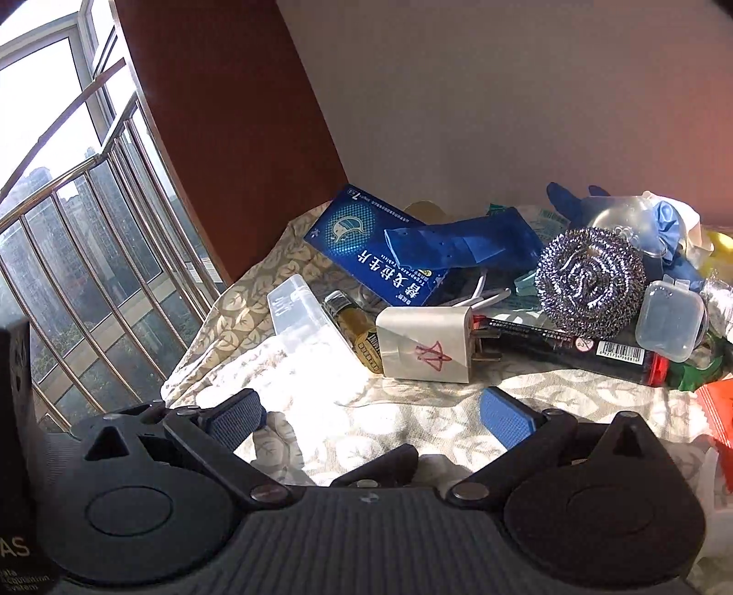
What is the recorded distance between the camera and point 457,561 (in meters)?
0.040

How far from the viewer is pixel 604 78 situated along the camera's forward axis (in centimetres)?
17.5

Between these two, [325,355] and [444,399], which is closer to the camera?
[444,399]

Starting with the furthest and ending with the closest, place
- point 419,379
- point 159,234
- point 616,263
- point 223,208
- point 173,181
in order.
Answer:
point 159,234 > point 223,208 > point 173,181 > point 419,379 > point 616,263

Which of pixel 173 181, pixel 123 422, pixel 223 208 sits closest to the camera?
pixel 123 422

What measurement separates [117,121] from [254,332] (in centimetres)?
86.8

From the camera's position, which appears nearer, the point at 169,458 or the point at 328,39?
the point at 169,458

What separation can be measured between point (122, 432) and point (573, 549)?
0.097 m

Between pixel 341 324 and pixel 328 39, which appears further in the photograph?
pixel 328 39

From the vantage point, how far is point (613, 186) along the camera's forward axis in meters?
0.227

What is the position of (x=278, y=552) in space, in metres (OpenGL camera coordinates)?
(-0.014, -0.036, -0.041)

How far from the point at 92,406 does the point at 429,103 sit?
1376mm

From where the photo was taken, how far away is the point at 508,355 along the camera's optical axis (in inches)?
6.39

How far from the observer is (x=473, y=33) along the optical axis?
0.695 ft

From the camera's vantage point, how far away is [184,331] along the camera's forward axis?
1162mm

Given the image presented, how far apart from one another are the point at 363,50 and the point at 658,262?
1.056 feet

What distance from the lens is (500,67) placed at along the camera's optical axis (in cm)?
22.1

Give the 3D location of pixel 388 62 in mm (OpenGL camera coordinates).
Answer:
(17, 247, -270)

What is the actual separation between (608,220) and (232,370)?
279 millimetres

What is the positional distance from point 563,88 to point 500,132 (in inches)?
2.95

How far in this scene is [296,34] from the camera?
28.9cm

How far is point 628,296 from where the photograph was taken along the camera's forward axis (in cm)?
11.7

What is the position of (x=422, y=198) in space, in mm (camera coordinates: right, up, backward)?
(56, 124, -351)
